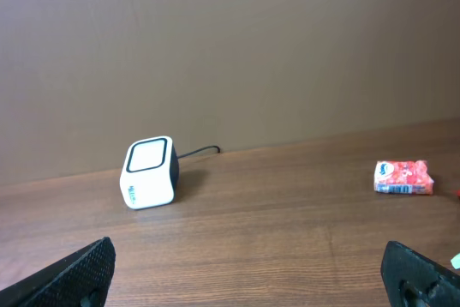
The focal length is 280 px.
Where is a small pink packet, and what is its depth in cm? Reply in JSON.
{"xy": [402, 177], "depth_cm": 39.0}
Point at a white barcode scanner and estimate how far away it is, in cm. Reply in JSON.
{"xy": [149, 177], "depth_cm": 46.9}
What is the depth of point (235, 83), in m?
0.581
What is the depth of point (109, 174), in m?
0.654
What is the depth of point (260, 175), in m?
0.522
